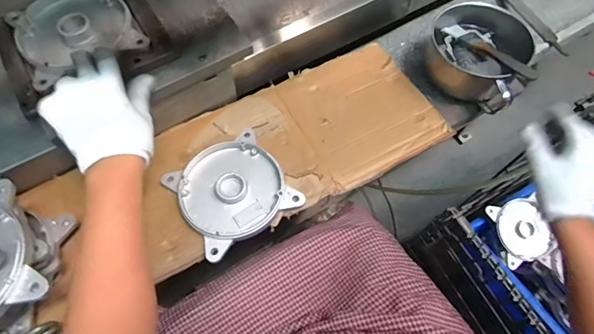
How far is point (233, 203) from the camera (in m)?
0.524
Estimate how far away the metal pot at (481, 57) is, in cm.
61.1
